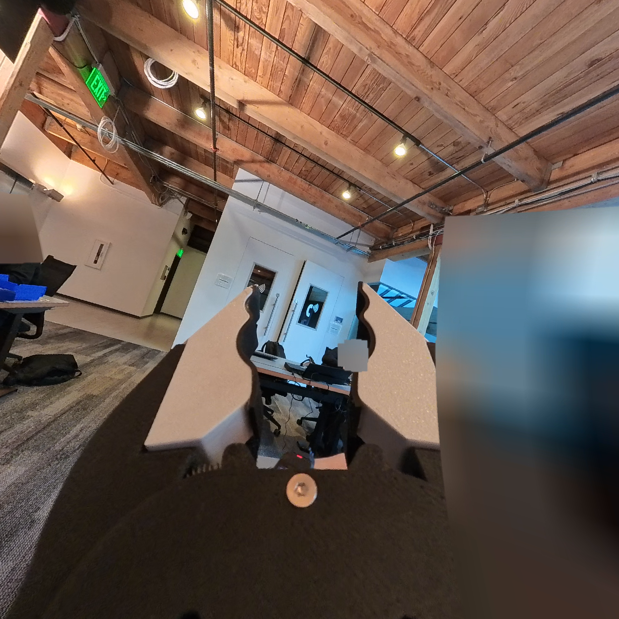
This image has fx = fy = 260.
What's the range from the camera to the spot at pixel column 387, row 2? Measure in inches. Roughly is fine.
72 in.

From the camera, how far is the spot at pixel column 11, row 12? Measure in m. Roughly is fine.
1.94 m.

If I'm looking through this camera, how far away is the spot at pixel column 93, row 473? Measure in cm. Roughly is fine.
6 cm.

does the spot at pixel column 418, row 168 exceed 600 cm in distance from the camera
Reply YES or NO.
NO.

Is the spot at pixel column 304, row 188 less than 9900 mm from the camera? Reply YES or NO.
YES.

